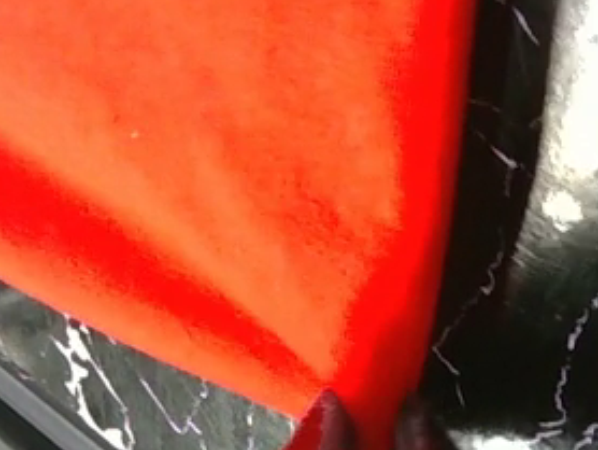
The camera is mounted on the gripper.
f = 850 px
For point 282,268 and point 18,278, which is farther from the camera?
A: point 282,268
B: point 18,278
=> B
What is the distance between the camera and point 493,347?
A: 5.1cm
B: 21.1cm
C: 13.2cm
D: 8.2cm
=> C
What's farther from the viewpoint: point 33,188 or point 321,102?
A: point 33,188
B: point 321,102
=> A
Roughly how far is point 18,278 from point 439,252 in the actual scene?
A: 21.7cm
B: 12.0cm
=> B
